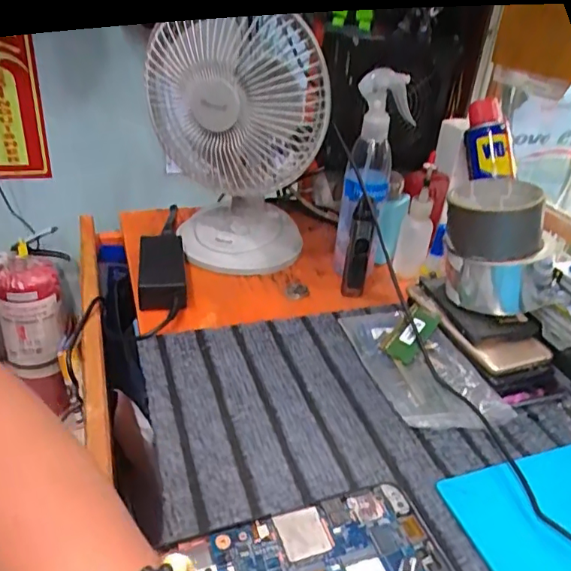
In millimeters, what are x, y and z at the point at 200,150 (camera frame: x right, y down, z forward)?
(-102, -163, 650)

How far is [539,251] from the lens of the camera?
0.483 m

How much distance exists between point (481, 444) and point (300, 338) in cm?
18.5

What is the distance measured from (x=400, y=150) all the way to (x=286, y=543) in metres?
0.547

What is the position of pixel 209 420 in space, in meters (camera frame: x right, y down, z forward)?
(-0.059, 0.105, 0.420)

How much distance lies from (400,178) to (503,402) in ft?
0.975

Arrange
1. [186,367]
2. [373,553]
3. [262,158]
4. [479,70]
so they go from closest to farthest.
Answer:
[373,553]
[186,367]
[262,158]
[479,70]

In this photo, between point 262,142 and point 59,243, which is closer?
point 262,142

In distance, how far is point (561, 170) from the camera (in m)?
0.868

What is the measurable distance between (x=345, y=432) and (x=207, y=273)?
0.274m

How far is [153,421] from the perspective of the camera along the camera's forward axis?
42.2 cm

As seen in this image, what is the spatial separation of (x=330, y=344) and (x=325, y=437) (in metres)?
0.123

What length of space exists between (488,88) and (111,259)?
0.557 metres

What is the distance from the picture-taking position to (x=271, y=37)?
0.541m

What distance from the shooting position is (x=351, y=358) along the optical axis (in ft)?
1.662

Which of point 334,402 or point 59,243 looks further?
point 59,243

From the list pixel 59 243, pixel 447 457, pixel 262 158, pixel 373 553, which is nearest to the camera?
pixel 373 553

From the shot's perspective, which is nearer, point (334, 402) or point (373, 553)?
point (373, 553)

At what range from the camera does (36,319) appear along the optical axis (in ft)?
4.582

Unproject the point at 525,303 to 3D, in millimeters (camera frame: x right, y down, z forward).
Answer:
(221, 16, 497)

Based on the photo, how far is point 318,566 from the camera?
0.307m

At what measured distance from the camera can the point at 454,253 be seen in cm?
50.1

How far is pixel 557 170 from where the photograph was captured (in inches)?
34.11
